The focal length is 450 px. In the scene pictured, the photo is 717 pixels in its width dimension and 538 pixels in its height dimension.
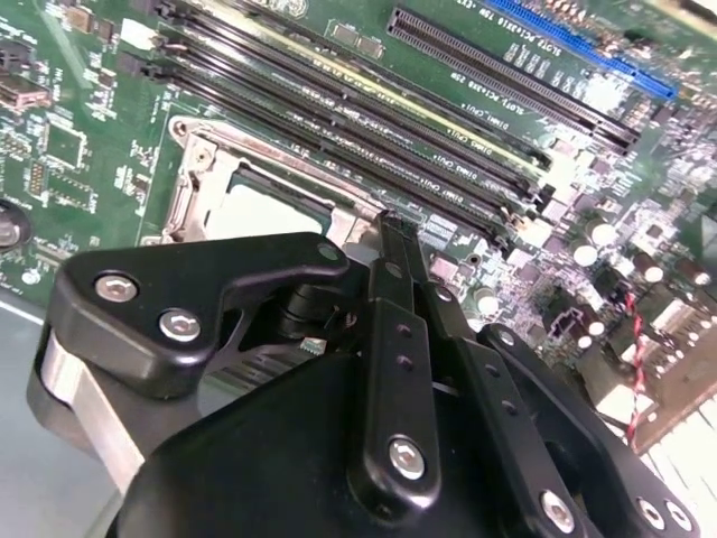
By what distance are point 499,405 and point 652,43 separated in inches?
3.38

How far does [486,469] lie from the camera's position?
2.89 inches

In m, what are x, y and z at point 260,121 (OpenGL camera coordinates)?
(-0.036, 0.053, -0.164)

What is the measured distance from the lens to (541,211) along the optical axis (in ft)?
0.490

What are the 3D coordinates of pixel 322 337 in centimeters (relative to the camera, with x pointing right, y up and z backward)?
(-0.9, -1.8, -11.3)

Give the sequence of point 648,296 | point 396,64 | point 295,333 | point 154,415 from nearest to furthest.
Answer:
point 154,415 → point 295,333 → point 396,64 → point 648,296

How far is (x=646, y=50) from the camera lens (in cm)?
10.0

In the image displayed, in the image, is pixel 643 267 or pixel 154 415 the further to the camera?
pixel 643 267

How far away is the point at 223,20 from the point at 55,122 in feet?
0.280

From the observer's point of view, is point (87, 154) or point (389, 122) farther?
point (87, 154)

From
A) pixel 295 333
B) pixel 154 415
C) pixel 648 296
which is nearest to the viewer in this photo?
pixel 154 415

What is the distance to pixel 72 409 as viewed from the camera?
0.250ft

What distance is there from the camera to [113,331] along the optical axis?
6.6 centimetres

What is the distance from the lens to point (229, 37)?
15.1 cm

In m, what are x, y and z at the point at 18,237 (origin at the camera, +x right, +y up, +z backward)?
(-0.153, 0.013, -0.198)

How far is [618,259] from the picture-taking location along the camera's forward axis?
171mm

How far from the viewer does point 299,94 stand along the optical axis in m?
0.157

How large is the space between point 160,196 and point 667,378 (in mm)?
214

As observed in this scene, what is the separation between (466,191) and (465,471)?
113mm

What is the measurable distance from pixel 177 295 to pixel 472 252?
0.420 feet

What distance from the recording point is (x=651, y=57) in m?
0.110

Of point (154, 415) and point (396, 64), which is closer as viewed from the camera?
point (154, 415)

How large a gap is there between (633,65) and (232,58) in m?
0.129
